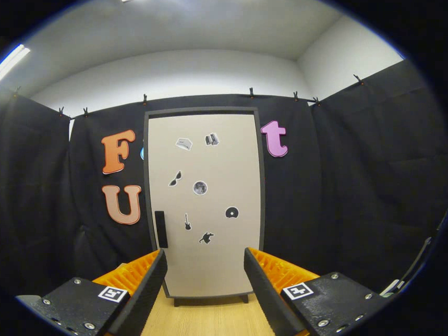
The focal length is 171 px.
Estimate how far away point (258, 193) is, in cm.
52.4
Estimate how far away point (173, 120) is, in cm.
51.9
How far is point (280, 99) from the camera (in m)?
1.10
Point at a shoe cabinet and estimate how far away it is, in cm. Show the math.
Location: (205, 205)
Edge pixels: (151, 205), (264, 201)
Size in the image = √((264 - 151)² + (205 - 201)²) = 113 px
Real size ≈ 36.0 cm
Depth = focal length · real size / size in the image = 171 · 36.0 / 113 = 54.5 cm
